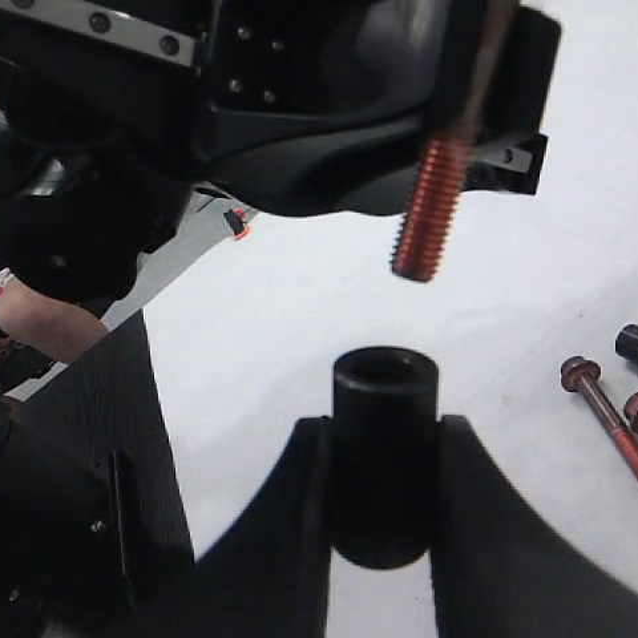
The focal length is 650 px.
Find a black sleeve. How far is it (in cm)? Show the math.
Location: (384, 445)
Edges: (375, 569), (382, 347)
Apparent size = sqrt((382 - 375)^2 + (569 - 347)^2) = 222 px
Physical size: about 3.7 cm
Depth = focal length * physical size / apparent size = 650 * 3.7 / 222 = 10.8 cm
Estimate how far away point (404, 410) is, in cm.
10.3
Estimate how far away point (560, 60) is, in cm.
56.9
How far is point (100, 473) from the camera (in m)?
0.50
